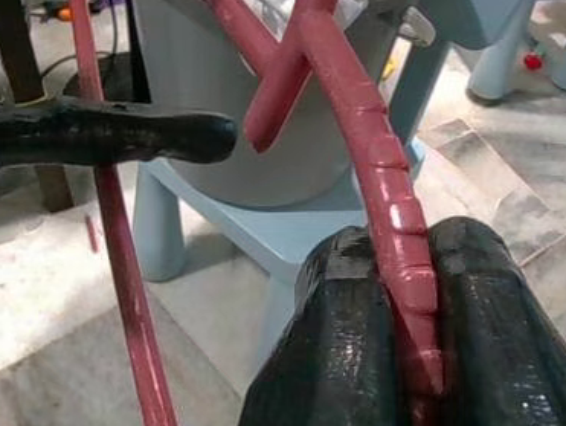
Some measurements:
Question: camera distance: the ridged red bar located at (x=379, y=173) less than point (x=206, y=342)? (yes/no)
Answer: Yes.

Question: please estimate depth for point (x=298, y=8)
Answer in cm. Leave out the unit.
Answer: 9.5

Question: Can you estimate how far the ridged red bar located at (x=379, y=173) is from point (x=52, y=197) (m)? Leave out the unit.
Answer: 1.076

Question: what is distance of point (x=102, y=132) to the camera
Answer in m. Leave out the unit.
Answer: 0.192

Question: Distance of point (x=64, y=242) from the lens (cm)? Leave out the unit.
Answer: 105.6

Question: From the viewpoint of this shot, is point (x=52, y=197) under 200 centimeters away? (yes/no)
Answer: Yes.

